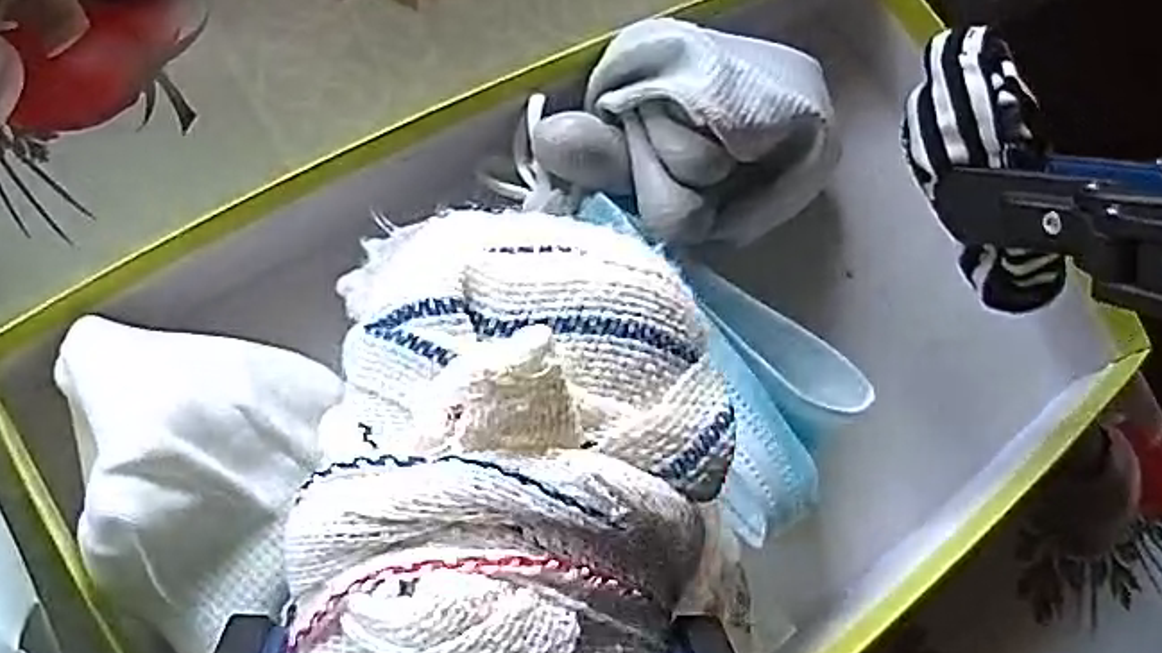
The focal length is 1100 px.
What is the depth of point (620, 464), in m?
0.11
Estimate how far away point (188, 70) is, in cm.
27.6
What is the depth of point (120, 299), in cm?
22.3
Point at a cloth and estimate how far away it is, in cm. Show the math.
Position in the image: (534, 430)
Edge pixels: (287, 526), (672, 611)
Size in pixels = √((672 − 287)² + (611 − 526)²) = 394 px
Real size ≈ 4.1 cm
Distance = focal length × real size / size in pixels = 1100 × 4.1 / 394 = 11.4 cm
